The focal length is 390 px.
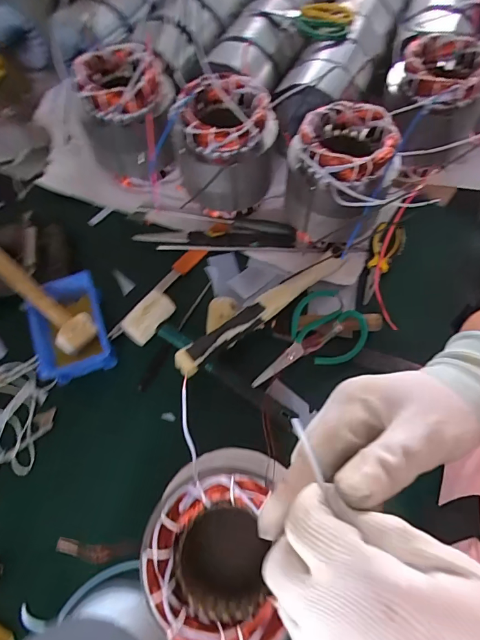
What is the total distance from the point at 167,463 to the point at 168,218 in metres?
0.41

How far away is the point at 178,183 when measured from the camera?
0.71m

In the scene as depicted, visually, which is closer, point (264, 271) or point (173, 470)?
point (173, 470)

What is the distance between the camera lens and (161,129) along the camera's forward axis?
1.994 feet

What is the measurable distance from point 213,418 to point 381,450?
1.386 feet

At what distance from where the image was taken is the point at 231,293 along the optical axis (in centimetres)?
63.1

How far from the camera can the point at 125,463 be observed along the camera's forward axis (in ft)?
1.84

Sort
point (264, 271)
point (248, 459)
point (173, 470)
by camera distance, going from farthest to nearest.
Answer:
1. point (264, 271)
2. point (173, 470)
3. point (248, 459)

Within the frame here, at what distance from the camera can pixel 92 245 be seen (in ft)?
2.15

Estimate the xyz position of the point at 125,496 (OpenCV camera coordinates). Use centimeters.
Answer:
(-16.2, 25.0, 55.3)

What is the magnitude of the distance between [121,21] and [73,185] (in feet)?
1.09

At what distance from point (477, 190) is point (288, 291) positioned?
42.3 cm

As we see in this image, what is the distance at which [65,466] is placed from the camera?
54.1 centimetres

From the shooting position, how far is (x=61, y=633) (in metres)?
0.35

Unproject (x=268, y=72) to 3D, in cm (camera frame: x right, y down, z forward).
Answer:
(5.1, -44.1, 69.7)

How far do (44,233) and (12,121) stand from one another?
0.34 meters

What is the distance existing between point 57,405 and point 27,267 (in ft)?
0.71

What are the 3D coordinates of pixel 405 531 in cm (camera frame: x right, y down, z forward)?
(7.2, 9.1, 16.9)

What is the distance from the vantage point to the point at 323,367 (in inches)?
21.80

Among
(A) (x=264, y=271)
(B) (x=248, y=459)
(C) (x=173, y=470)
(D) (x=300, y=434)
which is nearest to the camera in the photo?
(D) (x=300, y=434)

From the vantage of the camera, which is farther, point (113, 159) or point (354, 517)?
point (113, 159)

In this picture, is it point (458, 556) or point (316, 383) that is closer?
point (458, 556)

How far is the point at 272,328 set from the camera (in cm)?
58.3
